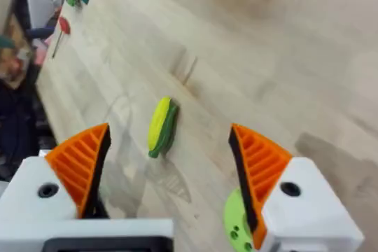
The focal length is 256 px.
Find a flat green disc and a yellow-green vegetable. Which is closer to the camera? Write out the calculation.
Flat green disc: at (237, 224), depth ≈ 28.2 cm
Yellow-green vegetable: at (161, 126), depth ≈ 37.2 cm
Depths: 28.2 < 37.2
Closer to the camera: flat green disc
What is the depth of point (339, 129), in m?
0.236
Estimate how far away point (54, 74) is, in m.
0.768
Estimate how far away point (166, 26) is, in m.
0.418
